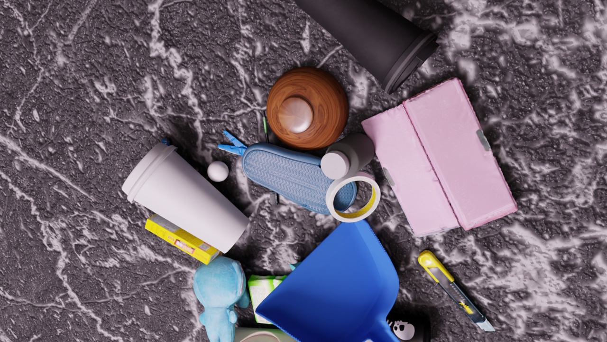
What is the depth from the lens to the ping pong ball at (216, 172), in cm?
83.8
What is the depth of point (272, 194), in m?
0.79
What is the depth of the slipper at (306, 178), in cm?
76.9
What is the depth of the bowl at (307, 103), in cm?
73.5
